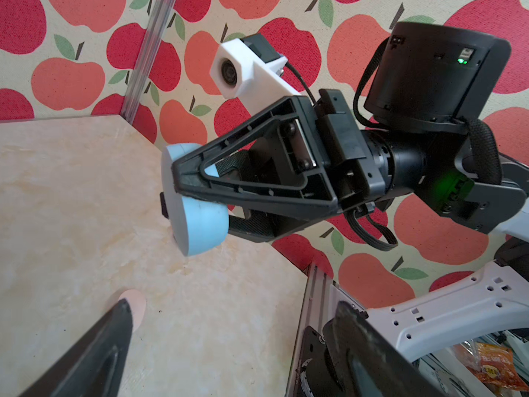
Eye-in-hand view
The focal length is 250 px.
Find which of the light blue pebble-shaped charging case near (201, 230) and the pink case near (139, 301) is closer to the robot's fingertips.
Go with the light blue pebble-shaped charging case.
